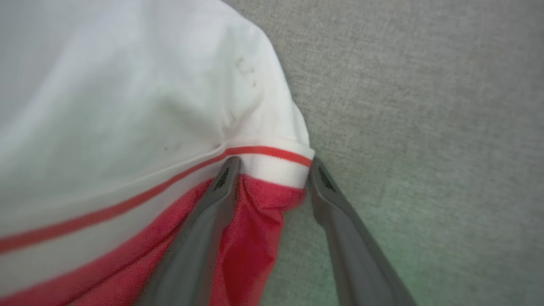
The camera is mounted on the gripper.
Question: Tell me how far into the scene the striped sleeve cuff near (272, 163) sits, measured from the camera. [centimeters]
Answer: approx. 9.0 cm

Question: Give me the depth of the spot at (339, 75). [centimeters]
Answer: approx. 9.1 cm

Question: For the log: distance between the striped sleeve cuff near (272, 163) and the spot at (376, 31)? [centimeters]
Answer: approx. 7.4 cm

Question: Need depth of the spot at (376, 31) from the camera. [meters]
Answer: approx. 0.090 m

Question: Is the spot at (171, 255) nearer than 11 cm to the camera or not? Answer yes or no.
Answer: yes

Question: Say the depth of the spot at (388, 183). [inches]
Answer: approx. 3.5 in

